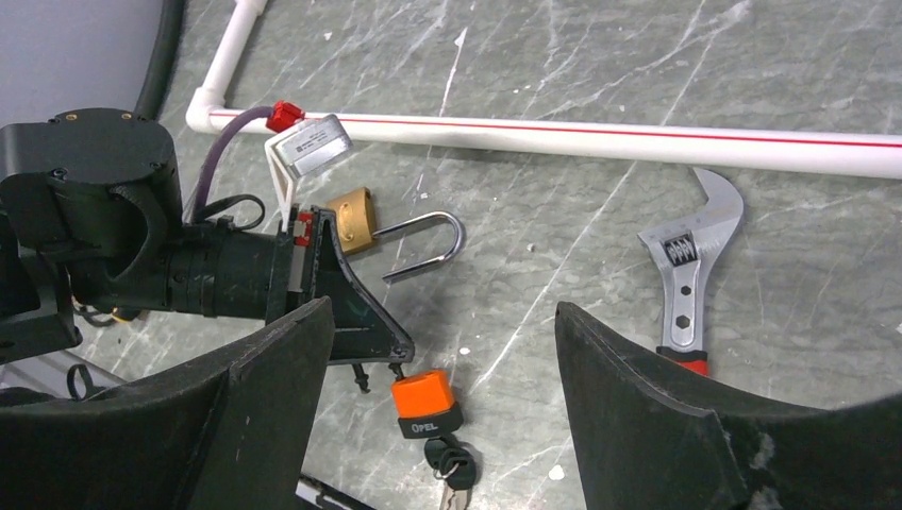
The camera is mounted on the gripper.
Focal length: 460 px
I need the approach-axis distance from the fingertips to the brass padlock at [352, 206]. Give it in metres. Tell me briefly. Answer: Approx. 0.221 m.
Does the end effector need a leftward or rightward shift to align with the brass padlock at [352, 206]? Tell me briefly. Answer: It's left for the brass padlock at [352, 206].
